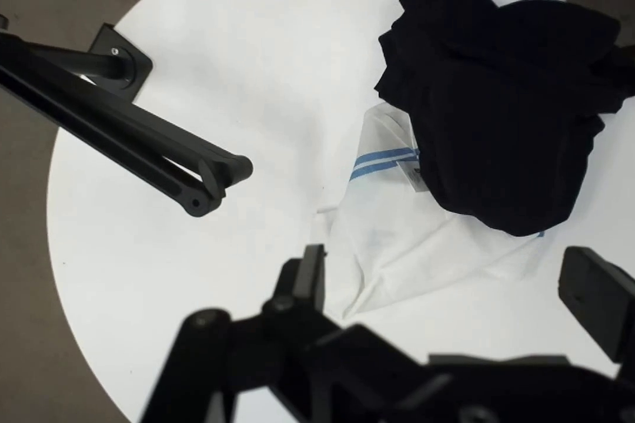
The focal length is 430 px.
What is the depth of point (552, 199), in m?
0.48
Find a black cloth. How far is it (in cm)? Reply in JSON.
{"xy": [504, 75], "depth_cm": 43.6}
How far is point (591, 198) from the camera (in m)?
0.55
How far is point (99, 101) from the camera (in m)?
0.38
